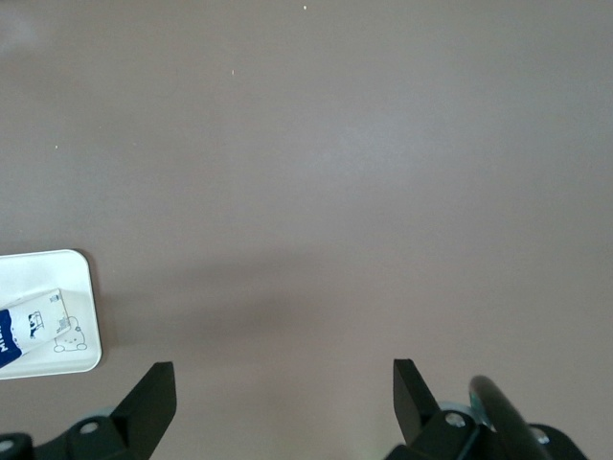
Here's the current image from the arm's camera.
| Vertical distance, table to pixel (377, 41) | 0 millimeters |
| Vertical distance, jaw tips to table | 472 millimeters |
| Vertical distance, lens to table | 629 millimeters |
